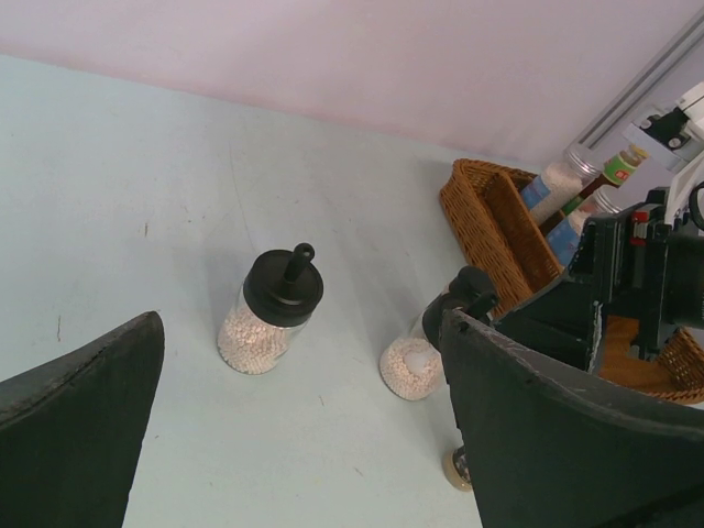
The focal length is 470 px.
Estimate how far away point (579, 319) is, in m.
0.295
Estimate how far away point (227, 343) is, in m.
0.421
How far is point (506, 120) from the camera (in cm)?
86.1
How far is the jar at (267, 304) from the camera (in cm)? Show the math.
Actual size ≈ 5.7 cm
Endpoints: (241, 290), (304, 324)
Size in pixels = √((304 − 241)² + (324 − 290)²) = 72 px
Depth = focal length × actual size / size in pixels = 470 × 5.7 / 72 = 37.2 cm
